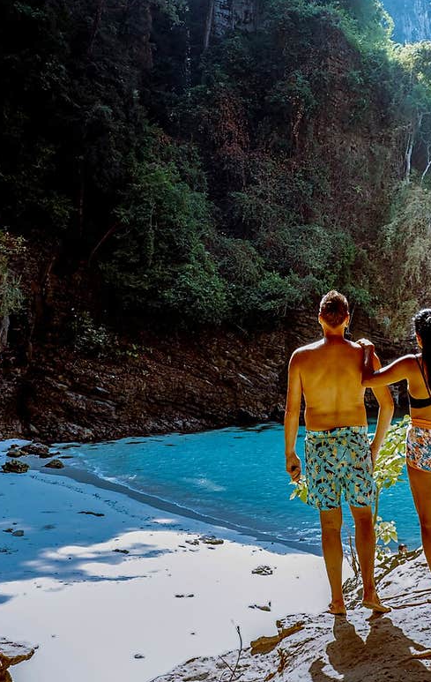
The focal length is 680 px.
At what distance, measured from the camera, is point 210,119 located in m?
20.6

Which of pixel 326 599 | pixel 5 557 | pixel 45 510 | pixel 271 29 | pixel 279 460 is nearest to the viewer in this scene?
pixel 326 599

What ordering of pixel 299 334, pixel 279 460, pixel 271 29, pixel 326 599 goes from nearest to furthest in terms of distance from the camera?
pixel 326 599 → pixel 279 460 → pixel 299 334 → pixel 271 29

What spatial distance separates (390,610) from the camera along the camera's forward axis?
381 centimetres

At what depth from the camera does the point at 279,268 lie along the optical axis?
19.0 meters

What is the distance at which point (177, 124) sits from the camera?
806 inches

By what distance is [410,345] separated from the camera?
65.9 ft

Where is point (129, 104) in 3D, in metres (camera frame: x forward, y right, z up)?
(18.34, -2.34, 6.44)

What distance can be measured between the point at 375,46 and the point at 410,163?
4.17 meters

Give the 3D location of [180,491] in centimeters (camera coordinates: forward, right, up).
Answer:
(1115, -54, -239)

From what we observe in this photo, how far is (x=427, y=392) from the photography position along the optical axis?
3561 millimetres

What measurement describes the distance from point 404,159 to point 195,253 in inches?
369

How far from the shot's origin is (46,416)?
1458cm

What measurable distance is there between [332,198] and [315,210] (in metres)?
1.00

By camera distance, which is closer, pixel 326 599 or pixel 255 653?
pixel 255 653

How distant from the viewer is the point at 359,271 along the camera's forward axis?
66.2ft

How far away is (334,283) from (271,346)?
121 inches

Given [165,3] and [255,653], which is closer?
[255,653]

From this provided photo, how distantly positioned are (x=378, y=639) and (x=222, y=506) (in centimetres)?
701

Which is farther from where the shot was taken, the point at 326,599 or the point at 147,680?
the point at 326,599

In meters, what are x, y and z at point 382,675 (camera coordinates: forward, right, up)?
(3.10, 0.75, -1.48)

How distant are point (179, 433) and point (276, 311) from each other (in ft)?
14.4

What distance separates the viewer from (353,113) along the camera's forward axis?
21929mm
